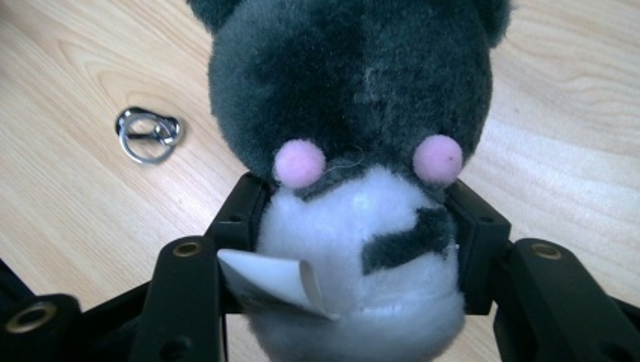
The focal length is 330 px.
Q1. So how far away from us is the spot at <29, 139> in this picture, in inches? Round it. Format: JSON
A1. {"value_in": 9}

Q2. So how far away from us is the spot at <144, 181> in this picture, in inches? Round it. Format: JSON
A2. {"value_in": 8}

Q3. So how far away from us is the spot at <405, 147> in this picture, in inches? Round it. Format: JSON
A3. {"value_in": 3}

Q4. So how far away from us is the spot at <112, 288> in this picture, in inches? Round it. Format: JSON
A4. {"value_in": 8}

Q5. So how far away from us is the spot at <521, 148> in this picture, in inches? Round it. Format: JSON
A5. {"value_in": 7}

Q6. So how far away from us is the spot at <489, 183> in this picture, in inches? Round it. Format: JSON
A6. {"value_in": 7}

